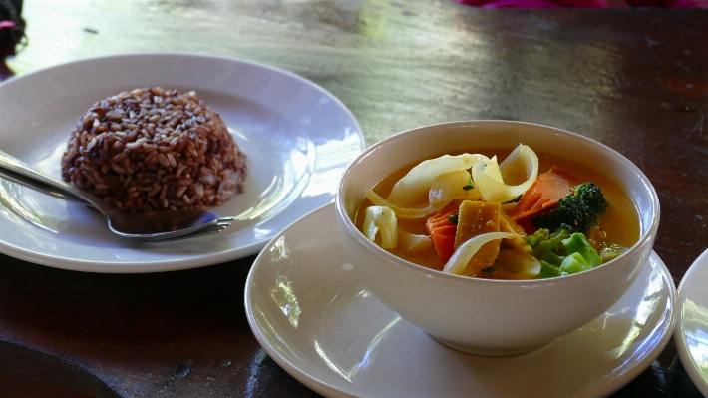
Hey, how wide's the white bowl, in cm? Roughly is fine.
14 cm
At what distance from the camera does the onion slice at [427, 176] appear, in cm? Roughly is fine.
52 cm
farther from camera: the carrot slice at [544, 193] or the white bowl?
the carrot slice
